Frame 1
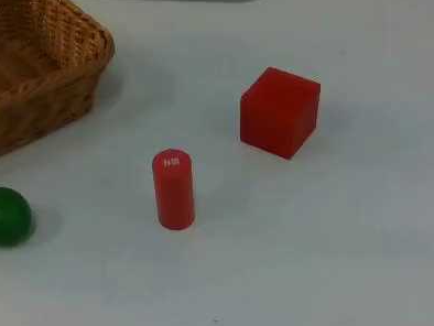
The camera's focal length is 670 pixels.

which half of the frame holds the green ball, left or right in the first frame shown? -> left
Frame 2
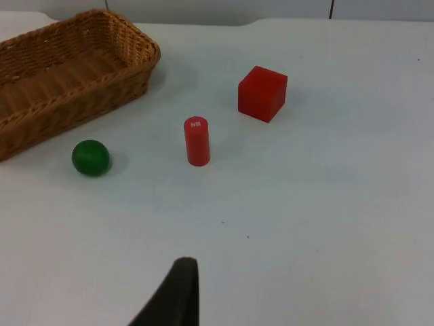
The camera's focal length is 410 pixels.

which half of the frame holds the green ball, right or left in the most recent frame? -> left
